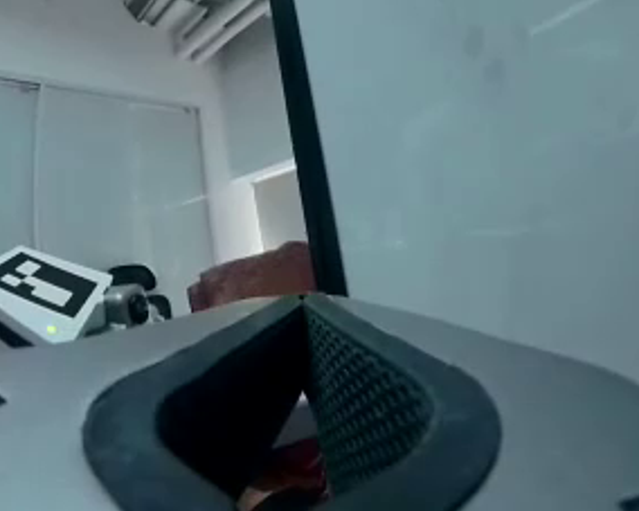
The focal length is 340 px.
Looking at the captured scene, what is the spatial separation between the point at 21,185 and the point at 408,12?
7.371 ft

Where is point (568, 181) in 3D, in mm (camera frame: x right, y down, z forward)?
(88, -20, 105)

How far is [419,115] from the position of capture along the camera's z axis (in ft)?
0.448

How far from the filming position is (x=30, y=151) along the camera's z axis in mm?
1553

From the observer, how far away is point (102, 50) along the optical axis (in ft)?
5.862

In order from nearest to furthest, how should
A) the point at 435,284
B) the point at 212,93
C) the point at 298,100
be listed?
the point at 435,284 < the point at 298,100 < the point at 212,93

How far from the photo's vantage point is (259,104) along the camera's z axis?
7.909 feet

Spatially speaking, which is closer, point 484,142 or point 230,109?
point 484,142

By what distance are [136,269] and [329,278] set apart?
2280 mm

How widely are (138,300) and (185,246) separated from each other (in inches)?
95.12

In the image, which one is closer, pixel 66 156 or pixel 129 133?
pixel 66 156

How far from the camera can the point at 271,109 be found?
236.1 centimetres

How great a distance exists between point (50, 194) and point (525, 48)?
7.521ft

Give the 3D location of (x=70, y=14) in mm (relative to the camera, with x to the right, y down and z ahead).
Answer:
(-1731, -1487, 1557)

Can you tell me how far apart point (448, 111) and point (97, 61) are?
256.5 cm

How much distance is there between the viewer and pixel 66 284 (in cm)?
16.6

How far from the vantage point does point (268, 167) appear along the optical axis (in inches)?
99.15

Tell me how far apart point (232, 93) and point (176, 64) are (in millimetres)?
533

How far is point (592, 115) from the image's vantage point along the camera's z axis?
9.2 centimetres

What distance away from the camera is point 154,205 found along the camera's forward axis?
2.232m

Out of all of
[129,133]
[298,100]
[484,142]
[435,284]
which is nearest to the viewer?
[484,142]

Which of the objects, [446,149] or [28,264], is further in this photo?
[28,264]

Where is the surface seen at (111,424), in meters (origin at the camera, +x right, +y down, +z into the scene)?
(-0.034, 0.031, 0.054)
